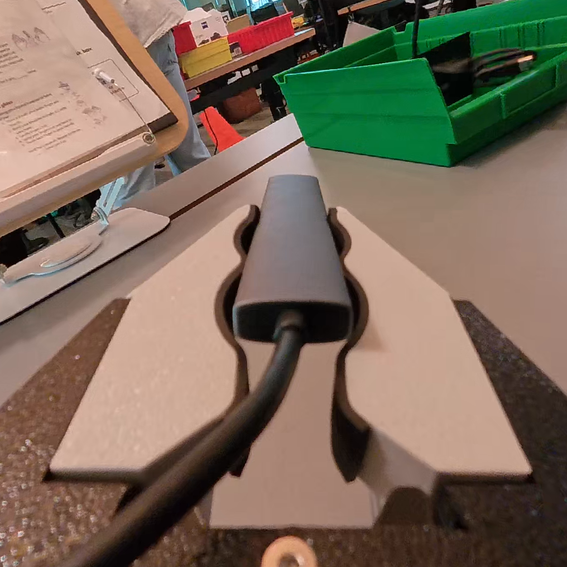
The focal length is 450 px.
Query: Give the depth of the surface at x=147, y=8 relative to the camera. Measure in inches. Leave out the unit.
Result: 52
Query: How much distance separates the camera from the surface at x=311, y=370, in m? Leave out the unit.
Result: 0.25
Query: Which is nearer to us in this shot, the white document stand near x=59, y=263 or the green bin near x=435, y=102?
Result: green bin
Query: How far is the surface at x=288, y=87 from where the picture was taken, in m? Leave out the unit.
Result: 0.56
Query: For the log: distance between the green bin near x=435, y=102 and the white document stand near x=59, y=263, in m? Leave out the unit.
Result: 0.43
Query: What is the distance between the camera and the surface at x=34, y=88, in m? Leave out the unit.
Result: 0.43
